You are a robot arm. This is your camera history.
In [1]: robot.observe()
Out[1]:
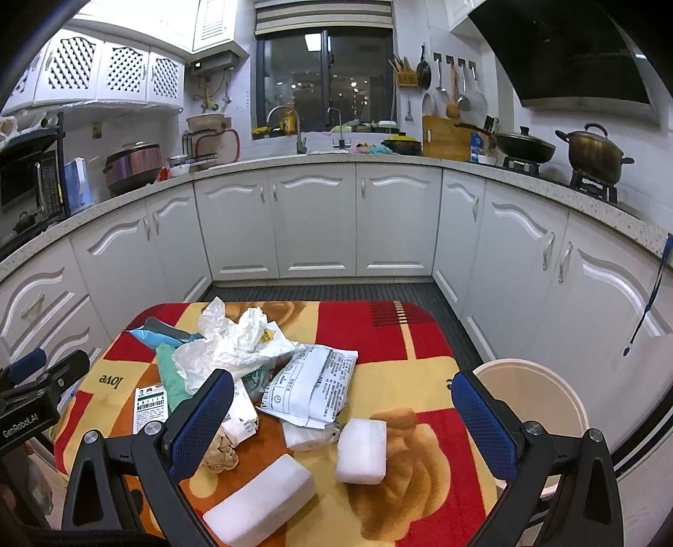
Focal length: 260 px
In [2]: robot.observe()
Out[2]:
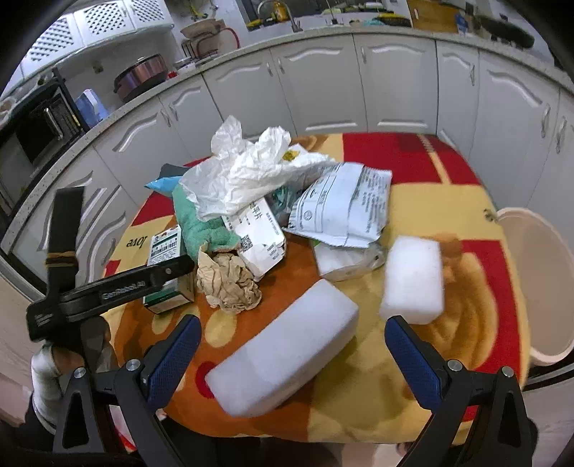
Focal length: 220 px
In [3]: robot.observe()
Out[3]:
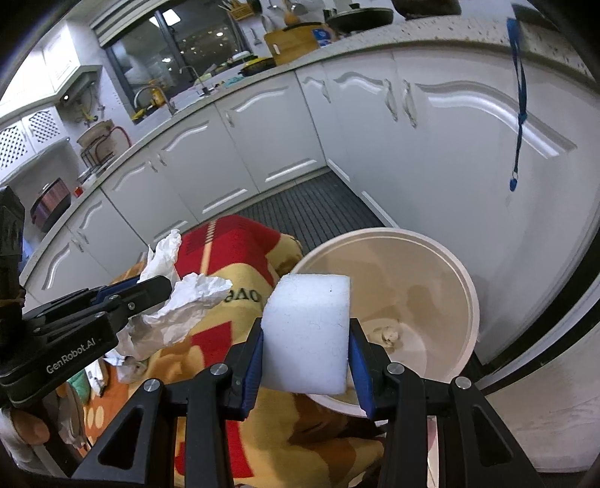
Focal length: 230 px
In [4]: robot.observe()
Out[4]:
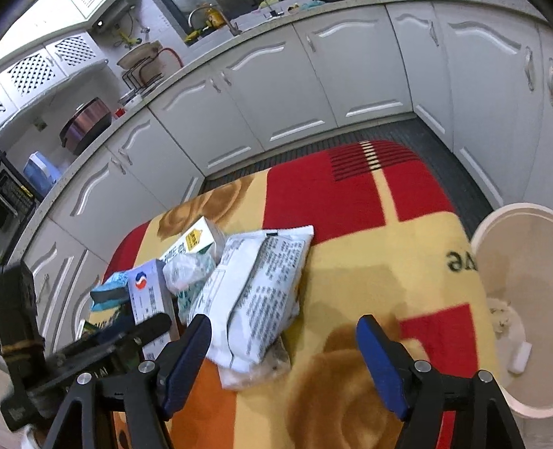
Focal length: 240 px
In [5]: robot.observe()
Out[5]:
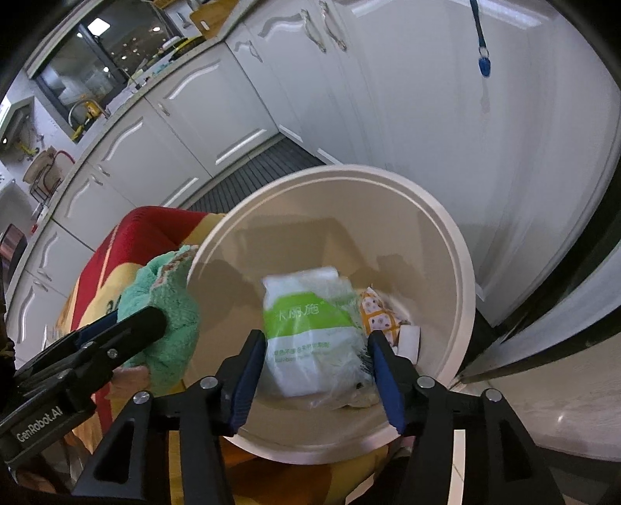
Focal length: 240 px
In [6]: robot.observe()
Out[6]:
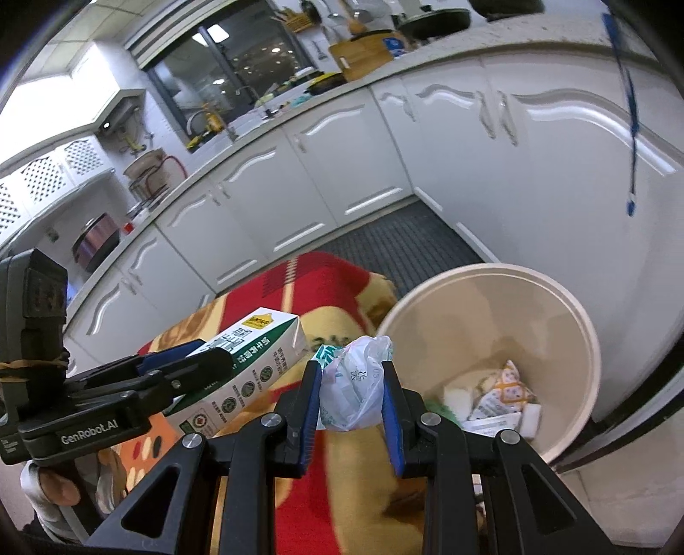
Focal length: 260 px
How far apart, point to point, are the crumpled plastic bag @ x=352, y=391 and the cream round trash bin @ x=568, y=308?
about 10.9 inches

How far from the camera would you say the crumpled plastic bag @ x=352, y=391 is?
about 4.5 inches

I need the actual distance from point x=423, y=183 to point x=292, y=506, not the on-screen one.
about 48.9 inches

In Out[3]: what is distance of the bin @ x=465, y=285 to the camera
about 9.4 inches

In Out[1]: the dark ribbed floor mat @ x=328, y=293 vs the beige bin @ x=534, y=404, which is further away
the dark ribbed floor mat

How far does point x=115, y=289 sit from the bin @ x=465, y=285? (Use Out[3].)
about 14.2 inches

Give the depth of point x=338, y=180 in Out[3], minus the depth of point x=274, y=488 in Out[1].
45.8 inches

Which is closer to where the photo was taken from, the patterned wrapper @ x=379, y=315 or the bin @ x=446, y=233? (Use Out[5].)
the bin

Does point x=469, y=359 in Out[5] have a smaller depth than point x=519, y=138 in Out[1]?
yes

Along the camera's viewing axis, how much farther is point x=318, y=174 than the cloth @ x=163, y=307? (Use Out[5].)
about 4.7 inches

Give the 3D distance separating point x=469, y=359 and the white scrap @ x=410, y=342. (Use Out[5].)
about 9.8 inches

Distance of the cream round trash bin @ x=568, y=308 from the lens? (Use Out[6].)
about 8.7 inches

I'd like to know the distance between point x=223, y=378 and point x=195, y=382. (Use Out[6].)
about 0.8 inches

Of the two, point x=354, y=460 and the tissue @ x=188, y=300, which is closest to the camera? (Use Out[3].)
the tissue @ x=188, y=300

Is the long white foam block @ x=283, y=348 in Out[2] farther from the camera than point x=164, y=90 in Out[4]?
no

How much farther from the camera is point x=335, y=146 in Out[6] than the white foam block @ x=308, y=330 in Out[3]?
40.2 inches

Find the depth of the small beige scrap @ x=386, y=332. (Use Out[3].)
about 17.4 inches

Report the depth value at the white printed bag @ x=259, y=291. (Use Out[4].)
about 6.4 inches

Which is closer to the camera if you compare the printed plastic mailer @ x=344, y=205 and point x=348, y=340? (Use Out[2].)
point x=348, y=340

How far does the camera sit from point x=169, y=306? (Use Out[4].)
about 7.3 inches

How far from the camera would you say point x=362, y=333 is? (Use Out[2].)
about 5.8 inches

